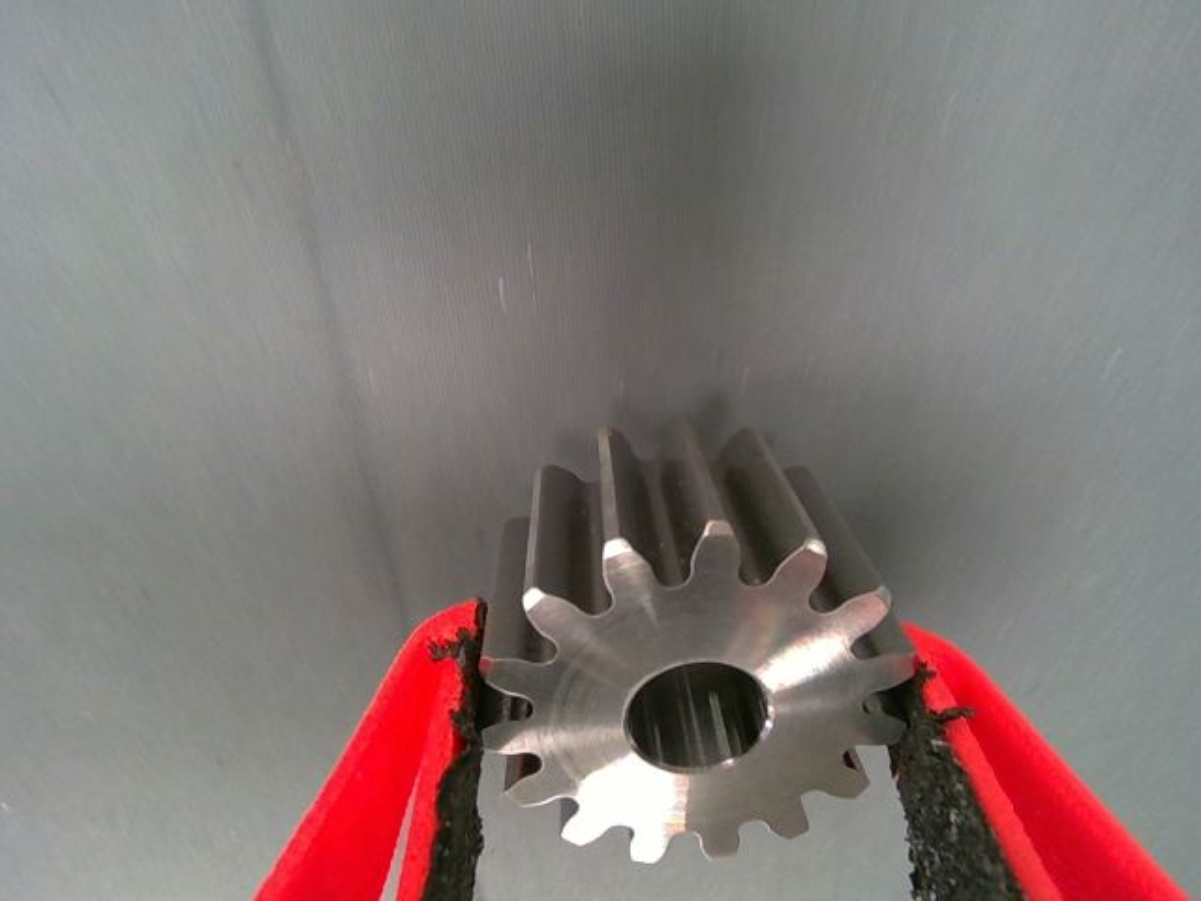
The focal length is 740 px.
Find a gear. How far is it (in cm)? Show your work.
Position in the image: (695, 642)
Edges: (482, 647), (902, 636)
Apparent span = sqrt((902 - 482)^2 + (647 - 636)^2) = 420 px
Physical span: about 4.5 cm
Depth = focal length * physical span / apparent span = 740 * 4.5 / 420 = 7.9 cm
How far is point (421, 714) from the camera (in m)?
0.075
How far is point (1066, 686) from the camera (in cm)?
16.7
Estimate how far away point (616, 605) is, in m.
0.074
